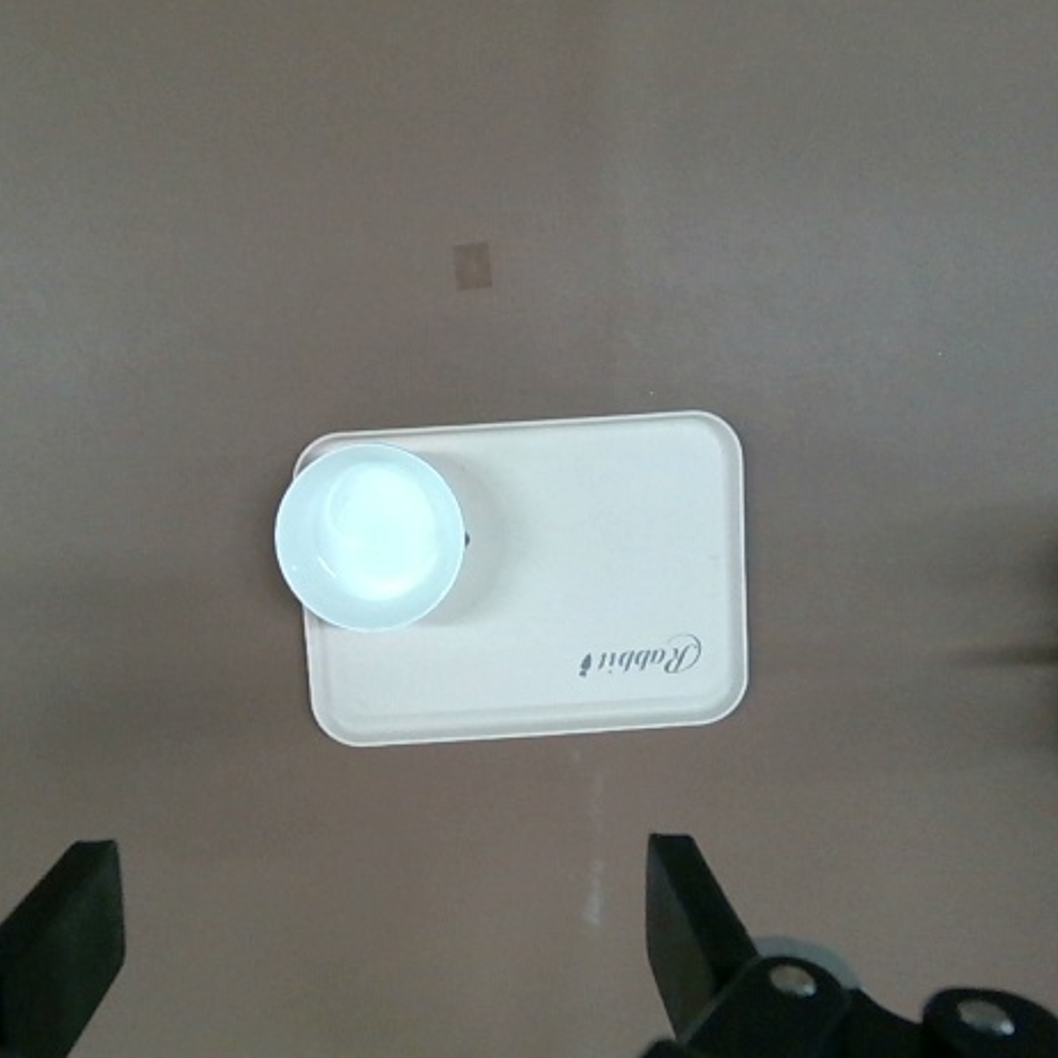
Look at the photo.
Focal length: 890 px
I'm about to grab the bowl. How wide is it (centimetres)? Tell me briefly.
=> 12.0cm
